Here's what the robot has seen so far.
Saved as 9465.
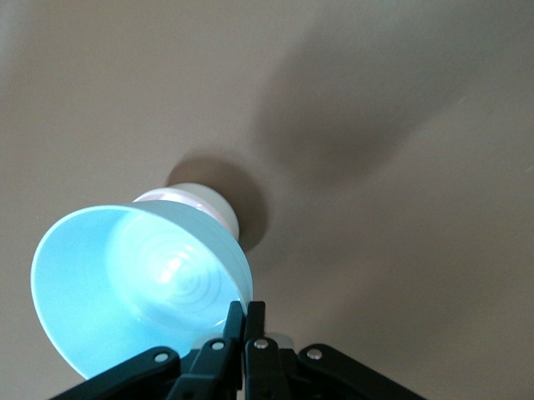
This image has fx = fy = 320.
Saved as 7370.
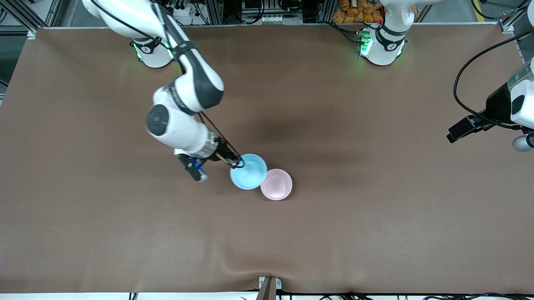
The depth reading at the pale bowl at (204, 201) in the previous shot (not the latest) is 29.8 centimetres.
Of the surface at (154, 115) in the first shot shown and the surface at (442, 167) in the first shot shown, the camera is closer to the surface at (442, 167) in the first shot shown.
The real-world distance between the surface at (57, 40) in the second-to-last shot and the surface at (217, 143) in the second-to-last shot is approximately 18.4 centimetres.
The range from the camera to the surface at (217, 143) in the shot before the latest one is 31.5 centimetres.
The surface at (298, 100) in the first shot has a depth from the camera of 28.0 centimetres.
